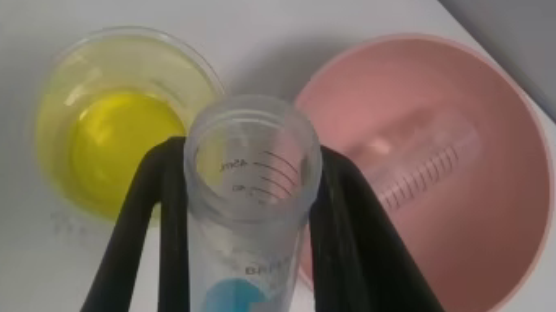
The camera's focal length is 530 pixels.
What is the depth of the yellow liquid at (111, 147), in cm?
30.0
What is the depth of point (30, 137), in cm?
29.7
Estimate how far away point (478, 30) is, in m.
0.34
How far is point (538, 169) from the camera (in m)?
0.27
